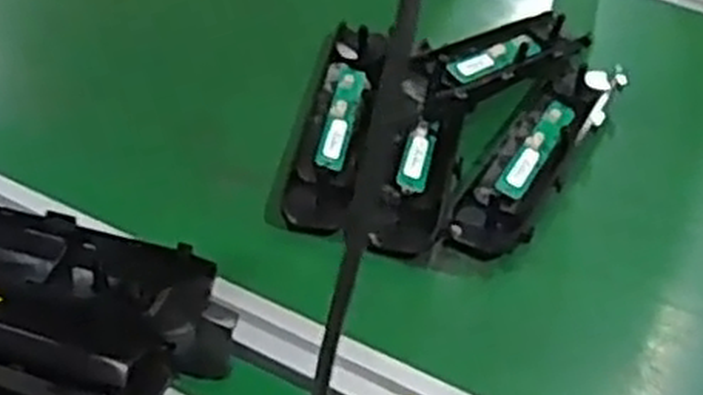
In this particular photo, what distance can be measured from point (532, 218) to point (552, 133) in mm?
100

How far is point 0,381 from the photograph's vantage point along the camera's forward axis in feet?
1.399

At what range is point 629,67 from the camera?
842 mm

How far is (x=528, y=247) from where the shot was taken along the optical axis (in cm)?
63.1

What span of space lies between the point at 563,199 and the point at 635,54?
0.252 metres

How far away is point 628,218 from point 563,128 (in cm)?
8.7

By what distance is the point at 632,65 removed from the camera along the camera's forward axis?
0.845 metres

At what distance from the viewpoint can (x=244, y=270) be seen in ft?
1.982

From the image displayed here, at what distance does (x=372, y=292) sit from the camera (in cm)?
59.2

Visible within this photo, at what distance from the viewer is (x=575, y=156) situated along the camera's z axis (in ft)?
2.390

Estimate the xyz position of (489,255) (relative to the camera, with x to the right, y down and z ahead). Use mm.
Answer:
(93, 39, 624)

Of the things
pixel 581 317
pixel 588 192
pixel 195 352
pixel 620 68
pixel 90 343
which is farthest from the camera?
pixel 620 68

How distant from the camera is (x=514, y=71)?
0.753m

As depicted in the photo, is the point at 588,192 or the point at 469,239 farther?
the point at 588,192

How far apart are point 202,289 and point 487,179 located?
276 millimetres

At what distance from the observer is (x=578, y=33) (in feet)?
2.922

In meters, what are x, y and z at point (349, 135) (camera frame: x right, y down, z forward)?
(-0.002, -0.048, 0.707)

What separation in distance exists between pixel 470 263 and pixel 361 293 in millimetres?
82

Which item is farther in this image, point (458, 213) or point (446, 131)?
point (446, 131)

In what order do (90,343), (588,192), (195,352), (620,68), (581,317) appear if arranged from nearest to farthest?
(90,343) < (195,352) < (581,317) < (588,192) < (620,68)

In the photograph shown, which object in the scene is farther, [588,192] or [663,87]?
[663,87]

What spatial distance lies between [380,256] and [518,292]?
0.309ft

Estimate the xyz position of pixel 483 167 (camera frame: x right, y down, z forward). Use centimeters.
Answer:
(9.6, -2.2, 67.9)
